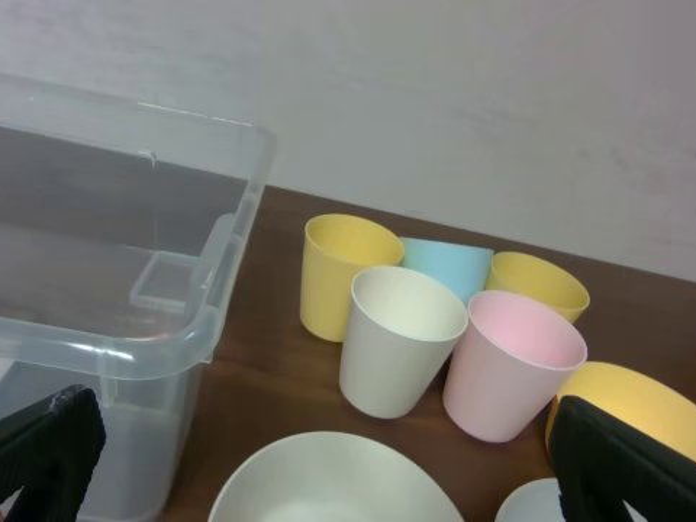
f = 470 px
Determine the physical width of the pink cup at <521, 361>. 6.4 cm
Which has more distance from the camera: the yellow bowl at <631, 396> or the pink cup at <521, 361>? The yellow bowl
